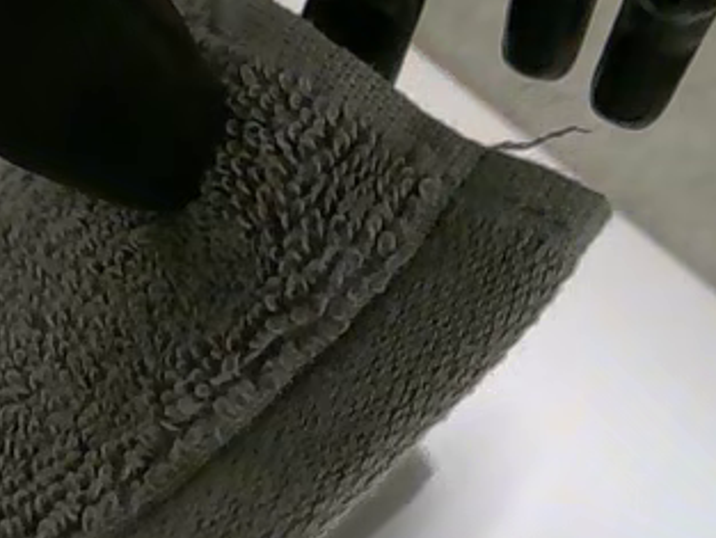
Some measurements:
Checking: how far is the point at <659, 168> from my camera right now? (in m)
about 0.592 m

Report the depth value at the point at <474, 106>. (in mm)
about 621 mm

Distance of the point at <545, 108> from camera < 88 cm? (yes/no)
yes

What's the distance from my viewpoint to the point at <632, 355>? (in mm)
about 476 mm

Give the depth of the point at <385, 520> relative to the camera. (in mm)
about 319 mm

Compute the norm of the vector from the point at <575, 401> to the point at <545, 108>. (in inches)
about 10.1 in

